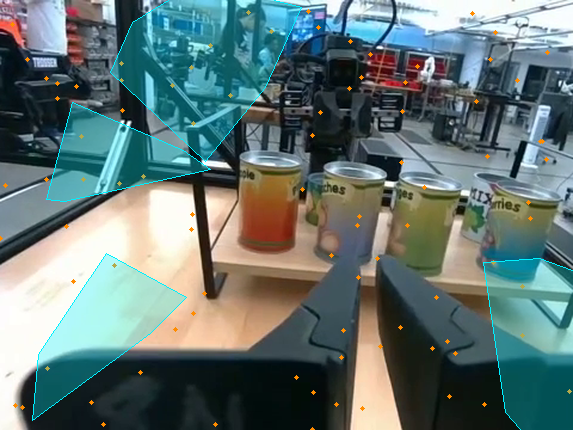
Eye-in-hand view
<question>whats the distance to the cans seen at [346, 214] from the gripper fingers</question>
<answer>About 11.7 in</answer>
